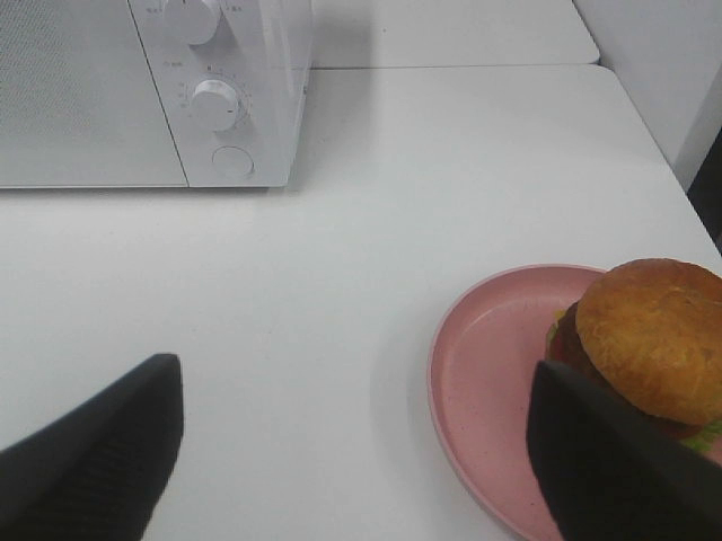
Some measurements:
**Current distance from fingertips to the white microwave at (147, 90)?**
The gap between the jaw tips and the white microwave at (147, 90) is about 0.409 meters.

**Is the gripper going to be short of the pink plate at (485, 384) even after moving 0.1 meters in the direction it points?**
yes

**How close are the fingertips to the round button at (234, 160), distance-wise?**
From the fingertips, the distance to the round button at (234, 160) comes to 0.416 meters.

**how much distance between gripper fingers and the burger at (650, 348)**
From the end effector fingertips to the burger at (650, 348) it is 0.215 meters.

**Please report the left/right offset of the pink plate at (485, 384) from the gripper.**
To line the gripper up with the pink plate at (485, 384), it needs to move 0.080 meters right.

